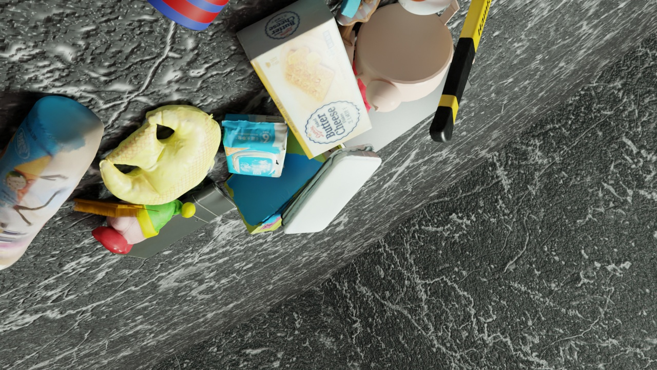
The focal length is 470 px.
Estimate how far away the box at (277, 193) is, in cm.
83.2
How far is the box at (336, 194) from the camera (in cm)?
77.1
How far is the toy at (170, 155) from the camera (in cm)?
63.4
